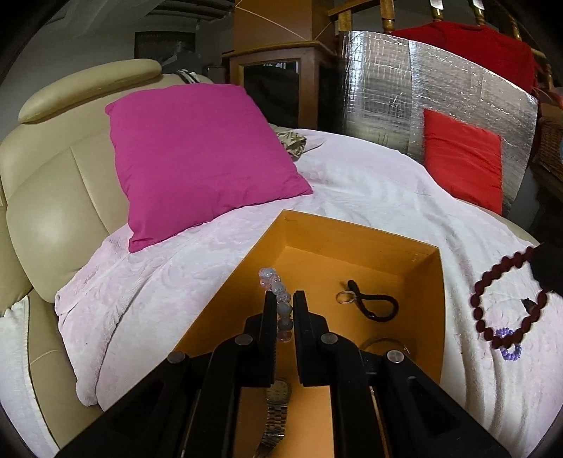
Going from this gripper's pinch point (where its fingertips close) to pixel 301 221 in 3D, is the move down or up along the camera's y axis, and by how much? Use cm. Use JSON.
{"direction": "up", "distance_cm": 6.0}

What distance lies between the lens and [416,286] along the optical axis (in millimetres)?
216

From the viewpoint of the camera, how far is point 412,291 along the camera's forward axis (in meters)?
0.218

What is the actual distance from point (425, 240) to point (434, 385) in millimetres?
355

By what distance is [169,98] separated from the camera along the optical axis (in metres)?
0.337

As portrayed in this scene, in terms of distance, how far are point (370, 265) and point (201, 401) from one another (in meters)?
0.255

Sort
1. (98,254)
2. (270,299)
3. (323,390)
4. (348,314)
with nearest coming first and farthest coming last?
(270,299) < (323,390) < (348,314) < (98,254)

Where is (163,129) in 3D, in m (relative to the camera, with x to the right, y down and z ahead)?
(-0.219, -0.209, 0.319)

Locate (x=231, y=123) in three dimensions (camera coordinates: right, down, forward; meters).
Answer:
(-0.105, -0.247, 0.394)

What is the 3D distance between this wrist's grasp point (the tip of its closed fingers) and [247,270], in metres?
0.097

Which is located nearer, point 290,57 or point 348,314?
point 348,314

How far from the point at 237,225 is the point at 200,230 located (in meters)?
0.066

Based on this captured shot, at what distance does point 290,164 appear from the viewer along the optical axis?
46.2 centimetres

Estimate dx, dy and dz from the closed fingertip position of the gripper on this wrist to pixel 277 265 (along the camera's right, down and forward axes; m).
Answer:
(-0.005, -0.005, 0.149)

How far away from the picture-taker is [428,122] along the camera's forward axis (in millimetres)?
648

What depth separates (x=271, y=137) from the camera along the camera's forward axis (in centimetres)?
45.1

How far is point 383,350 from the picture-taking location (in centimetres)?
17.8

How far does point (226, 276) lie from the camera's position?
28.1cm

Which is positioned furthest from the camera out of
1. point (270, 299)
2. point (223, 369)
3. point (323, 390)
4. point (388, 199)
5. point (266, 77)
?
point (266, 77)

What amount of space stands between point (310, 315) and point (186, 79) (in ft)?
2.982

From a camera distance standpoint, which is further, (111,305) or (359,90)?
(359,90)

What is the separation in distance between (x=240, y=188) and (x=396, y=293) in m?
0.306

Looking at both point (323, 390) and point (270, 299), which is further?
point (323, 390)

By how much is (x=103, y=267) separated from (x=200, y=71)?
175.36 inches

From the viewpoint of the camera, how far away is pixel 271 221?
14.98 inches

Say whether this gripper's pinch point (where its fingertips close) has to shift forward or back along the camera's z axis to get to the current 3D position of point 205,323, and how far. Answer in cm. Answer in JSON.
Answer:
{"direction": "forward", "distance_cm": 4.1}

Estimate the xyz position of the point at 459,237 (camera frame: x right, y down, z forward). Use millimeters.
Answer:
(363, -9, 330)
